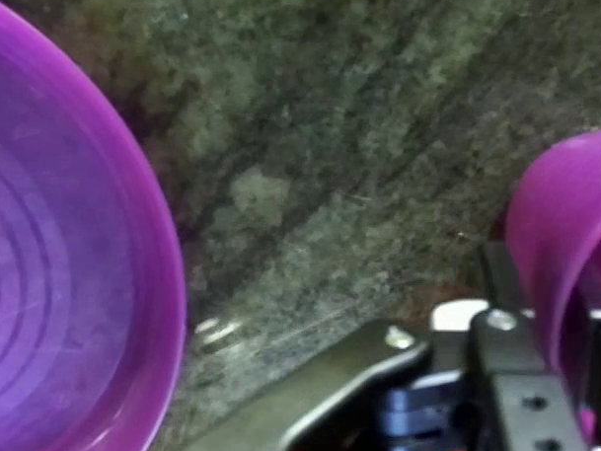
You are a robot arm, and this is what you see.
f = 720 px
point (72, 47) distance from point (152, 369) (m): 0.093
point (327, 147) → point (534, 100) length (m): 0.064
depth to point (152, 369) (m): 0.220
